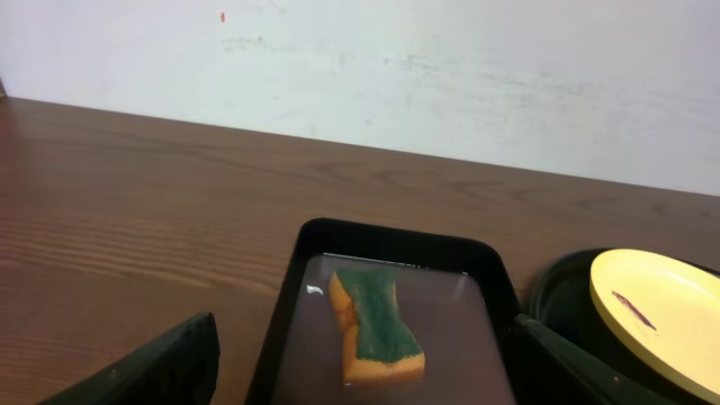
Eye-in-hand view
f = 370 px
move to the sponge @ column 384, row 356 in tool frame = Right: 1 cm; down: 13 cm; forward: 10 cm.
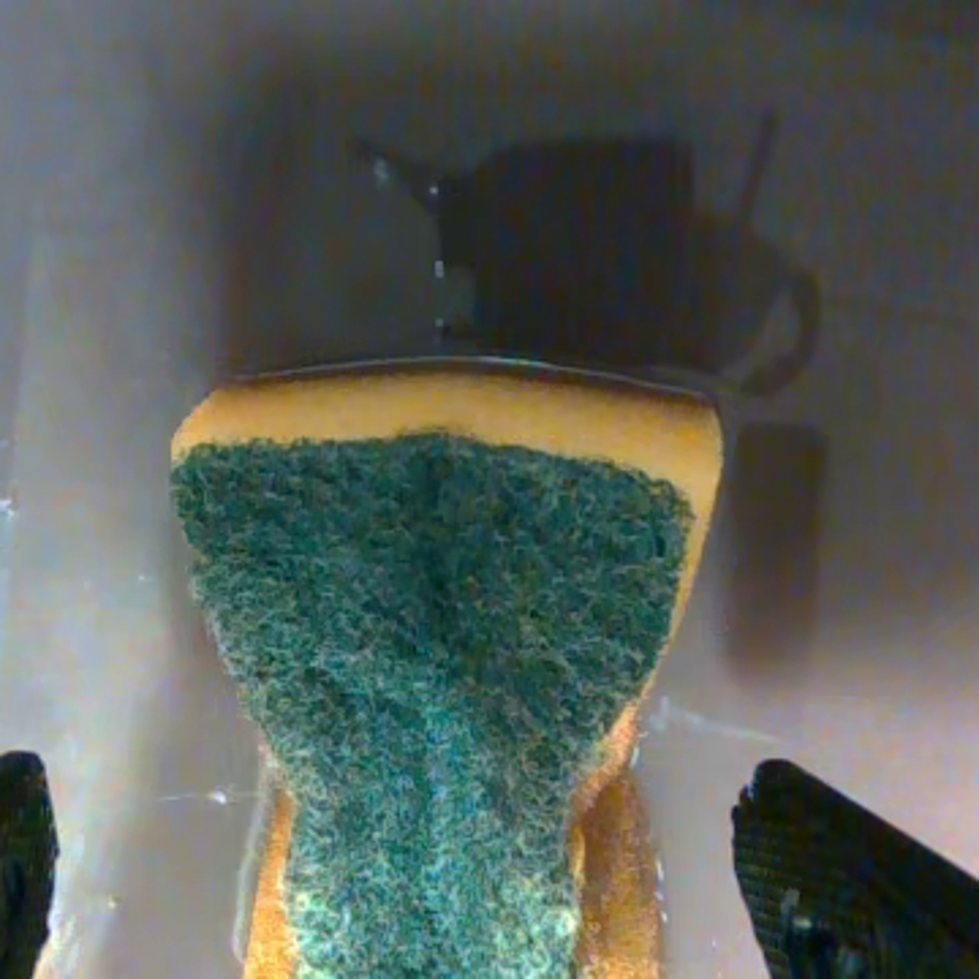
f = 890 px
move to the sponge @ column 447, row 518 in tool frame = Right: 1 cm; up: 3 cm; forward: 0 cm.
